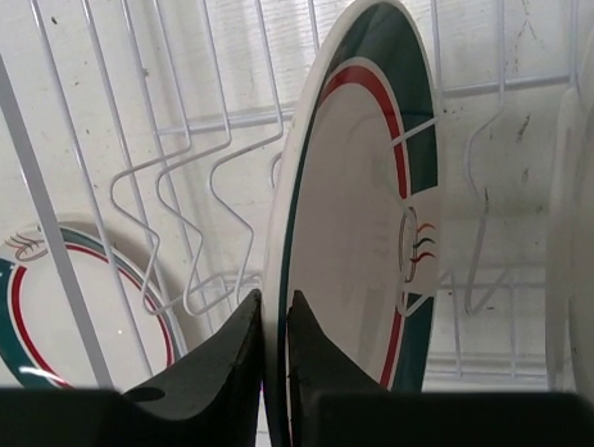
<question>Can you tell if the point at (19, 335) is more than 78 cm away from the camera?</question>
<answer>No.</answer>
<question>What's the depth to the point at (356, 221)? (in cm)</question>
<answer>Along the camera's viewing axis, the point at (356, 221) is 20.6 cm out.</answer>
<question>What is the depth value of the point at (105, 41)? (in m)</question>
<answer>The estimated depth of the point at (105, 41) from the camera is 0.330 m.</answer>
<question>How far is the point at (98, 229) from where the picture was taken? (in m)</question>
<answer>In camera coordinates, the point at (98, 229) has a depth of 0.387 m.</answer>
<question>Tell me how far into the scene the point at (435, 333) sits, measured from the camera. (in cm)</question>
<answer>The point at (435, 333) sits 32.6 cm from the camera.</answer>
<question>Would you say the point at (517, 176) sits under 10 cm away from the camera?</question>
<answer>No.</answer>
